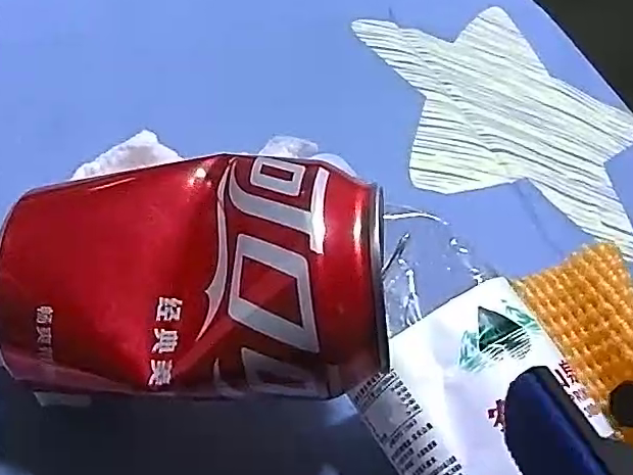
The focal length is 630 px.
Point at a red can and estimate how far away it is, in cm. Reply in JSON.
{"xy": [222, 272], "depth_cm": 15.9}
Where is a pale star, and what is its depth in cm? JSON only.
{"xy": [499, 120], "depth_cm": 35.6}
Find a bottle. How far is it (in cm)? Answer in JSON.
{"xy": [431, 272], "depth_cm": 20.4}
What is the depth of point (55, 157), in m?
0.285
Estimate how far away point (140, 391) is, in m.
0.158
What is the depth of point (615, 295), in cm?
22.3
